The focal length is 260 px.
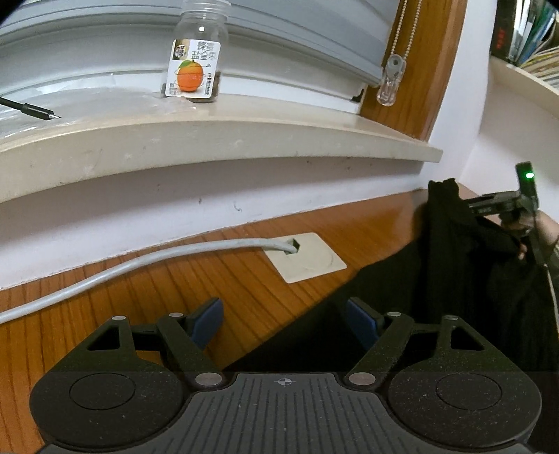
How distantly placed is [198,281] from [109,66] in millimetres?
209

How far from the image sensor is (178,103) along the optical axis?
0.146m

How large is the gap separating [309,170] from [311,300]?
0.460 ft

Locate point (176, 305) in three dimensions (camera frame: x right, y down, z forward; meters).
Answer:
(-0.072, 0.045, 0.160)

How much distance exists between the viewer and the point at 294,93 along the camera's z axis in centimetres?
31.3

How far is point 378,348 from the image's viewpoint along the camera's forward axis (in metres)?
0.073

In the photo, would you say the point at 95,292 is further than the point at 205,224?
No

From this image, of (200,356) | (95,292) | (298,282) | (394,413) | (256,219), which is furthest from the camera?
(256,219)

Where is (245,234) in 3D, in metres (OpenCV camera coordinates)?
(-0.038, -0.002, 0.241)

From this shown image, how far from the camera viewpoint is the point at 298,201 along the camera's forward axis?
0.289m

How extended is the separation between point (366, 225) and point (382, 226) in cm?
2.6

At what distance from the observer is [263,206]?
10.12 inches

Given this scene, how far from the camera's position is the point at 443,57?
0.284 m

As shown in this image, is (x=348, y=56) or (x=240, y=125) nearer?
(x=240, y=125)

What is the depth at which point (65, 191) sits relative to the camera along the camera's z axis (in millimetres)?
124

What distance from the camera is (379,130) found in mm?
289

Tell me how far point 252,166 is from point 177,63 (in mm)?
110

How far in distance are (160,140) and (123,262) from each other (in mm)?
106

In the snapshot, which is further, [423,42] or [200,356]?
[423,42]

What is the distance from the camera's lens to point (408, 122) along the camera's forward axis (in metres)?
0.356

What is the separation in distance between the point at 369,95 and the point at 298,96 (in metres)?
0.147

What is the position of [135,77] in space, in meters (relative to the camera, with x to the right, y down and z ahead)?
(-0.139, -0.148, 0.178)

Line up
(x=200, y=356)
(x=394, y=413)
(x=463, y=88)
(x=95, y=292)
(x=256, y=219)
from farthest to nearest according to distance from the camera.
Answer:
(x=463, y=88), (x=256, y=219), (x=95, y=292), (x=200, y=356), (x=394, y=413)
